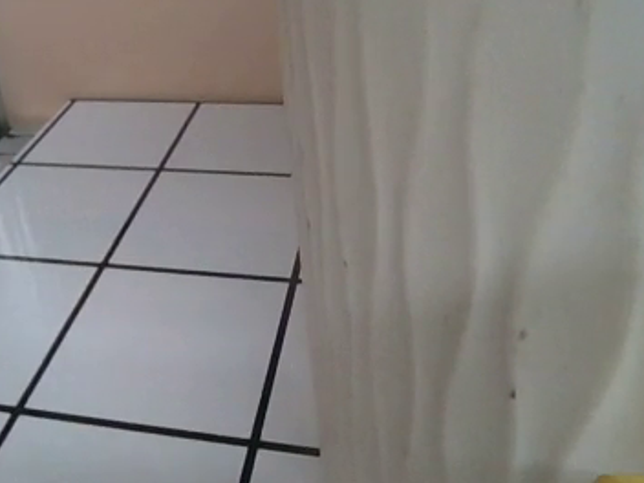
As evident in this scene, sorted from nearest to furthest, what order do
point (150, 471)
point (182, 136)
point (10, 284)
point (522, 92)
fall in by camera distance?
1. point (522, 92)
2. point (150, 471)
3. point (10, 284)
4. point (182, 136)

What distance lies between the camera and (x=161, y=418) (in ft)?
0.924

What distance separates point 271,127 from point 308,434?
0.262m

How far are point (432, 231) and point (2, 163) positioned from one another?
16.76 inches

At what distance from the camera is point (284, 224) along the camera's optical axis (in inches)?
15.60

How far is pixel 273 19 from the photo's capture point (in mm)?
491

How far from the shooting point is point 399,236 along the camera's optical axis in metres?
0.117

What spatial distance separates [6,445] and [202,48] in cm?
32.4

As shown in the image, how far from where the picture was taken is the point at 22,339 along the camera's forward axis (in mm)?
318

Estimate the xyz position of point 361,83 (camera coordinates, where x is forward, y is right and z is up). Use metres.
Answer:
(0.108, 0.005, 0.023)

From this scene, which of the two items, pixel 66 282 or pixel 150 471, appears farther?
pixel 66 282

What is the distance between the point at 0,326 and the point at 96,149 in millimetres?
178

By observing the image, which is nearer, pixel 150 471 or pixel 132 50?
pixel 150 471

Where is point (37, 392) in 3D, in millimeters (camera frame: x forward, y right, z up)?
(291, -120, -64)

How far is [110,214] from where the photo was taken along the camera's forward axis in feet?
1.326

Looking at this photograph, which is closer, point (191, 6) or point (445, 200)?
point (445, 200)

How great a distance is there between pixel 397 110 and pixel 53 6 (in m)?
0.463

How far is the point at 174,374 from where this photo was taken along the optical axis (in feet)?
0.991

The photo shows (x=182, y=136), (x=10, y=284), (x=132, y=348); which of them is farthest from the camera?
(x=182, y=136)

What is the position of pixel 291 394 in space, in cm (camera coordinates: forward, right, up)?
(29.5, -1.3, -6.2)

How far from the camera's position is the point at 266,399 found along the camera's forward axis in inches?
11.49

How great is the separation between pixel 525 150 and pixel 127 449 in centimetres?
22.2

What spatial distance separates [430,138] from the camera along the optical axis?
102 mm
